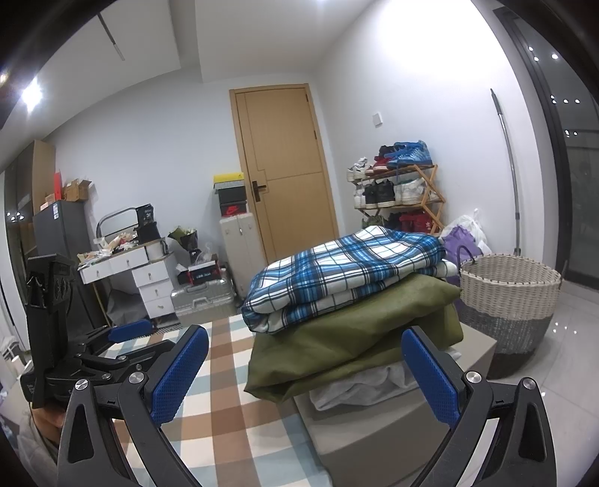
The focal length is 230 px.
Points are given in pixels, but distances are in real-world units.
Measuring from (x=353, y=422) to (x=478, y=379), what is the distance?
229 mm

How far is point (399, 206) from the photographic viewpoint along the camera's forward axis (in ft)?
3.903

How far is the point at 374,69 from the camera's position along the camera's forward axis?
47.05 inches

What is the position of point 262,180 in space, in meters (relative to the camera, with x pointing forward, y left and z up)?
(2.132, 0.426, 0.759)

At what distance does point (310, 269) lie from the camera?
0.824 ft

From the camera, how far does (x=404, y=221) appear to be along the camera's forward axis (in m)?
1.193

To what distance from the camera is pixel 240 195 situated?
1.742 meters

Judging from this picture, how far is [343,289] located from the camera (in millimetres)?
233

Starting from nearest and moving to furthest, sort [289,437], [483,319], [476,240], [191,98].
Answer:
1. [289,437]
2. [483,319]
3. [476,240]
4. [191,98]

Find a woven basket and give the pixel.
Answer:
(509,300)

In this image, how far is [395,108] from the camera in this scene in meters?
1.203

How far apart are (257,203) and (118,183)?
1492 millimetres

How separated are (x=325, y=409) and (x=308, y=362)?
83 mm

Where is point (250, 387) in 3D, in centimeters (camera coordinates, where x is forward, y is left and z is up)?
(22.2, 6.2, -14.4)

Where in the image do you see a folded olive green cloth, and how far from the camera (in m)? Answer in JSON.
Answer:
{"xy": [356, 341], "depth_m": 0.218}

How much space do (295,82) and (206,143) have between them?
4.015 ft

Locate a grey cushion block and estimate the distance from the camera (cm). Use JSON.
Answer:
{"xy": [374, 438], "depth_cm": 20.8}

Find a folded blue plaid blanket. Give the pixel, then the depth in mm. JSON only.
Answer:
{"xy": [348, 270], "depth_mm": 237}

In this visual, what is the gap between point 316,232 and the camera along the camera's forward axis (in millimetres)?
2398

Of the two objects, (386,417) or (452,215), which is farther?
(452,215)

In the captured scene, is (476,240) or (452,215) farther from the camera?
(452,215)
